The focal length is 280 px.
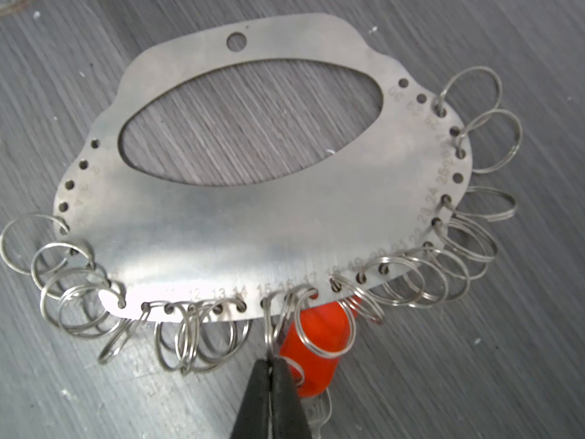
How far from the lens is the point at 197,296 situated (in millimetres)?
110

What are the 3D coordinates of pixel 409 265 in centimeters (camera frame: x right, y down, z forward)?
(4.6, 1.7, 11.4)

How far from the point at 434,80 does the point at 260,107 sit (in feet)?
0.253

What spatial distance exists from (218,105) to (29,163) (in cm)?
8.6

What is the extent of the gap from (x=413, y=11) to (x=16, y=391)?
8.94 inches

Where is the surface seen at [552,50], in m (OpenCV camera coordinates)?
(0.112, -0.069, 0.128)

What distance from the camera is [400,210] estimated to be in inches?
4.65

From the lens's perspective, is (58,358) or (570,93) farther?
(570,93)

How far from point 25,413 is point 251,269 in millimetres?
106

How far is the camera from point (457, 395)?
0.372 ft

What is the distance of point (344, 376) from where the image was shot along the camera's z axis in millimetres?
111

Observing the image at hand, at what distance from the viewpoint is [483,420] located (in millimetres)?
113

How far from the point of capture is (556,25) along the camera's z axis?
12.9 cm

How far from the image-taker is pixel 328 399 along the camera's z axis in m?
0.110

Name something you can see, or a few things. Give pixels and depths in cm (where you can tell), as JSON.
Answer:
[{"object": "small silver ring", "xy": [269, 333]}, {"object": "large flat grey metal keyring", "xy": [236, 240]}, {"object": "red-tagged silver keys", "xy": [317, 359], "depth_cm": 10.2}]

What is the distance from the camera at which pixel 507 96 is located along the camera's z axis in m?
0.125
